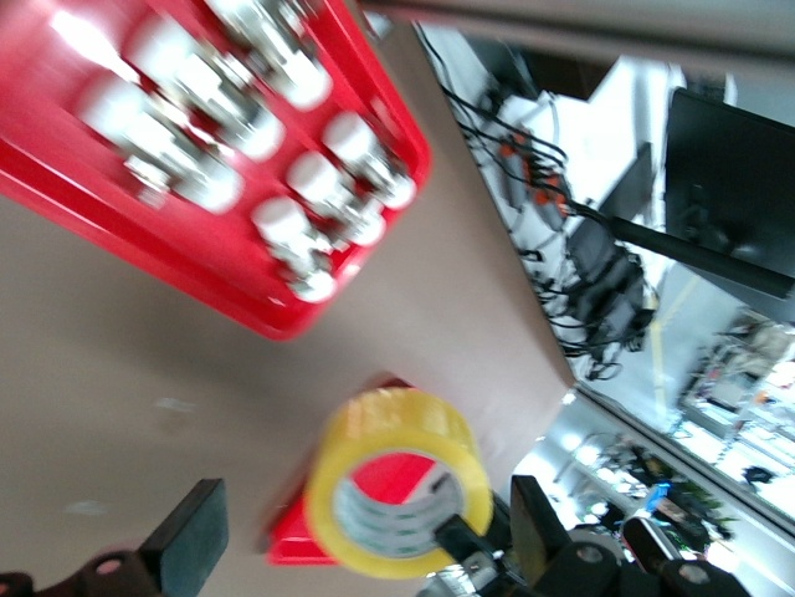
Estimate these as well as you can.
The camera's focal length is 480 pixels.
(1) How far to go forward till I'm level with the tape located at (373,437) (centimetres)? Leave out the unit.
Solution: 13.5
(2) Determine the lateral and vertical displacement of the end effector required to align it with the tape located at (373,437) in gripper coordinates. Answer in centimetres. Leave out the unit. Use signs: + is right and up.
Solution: -0.8, -3.3
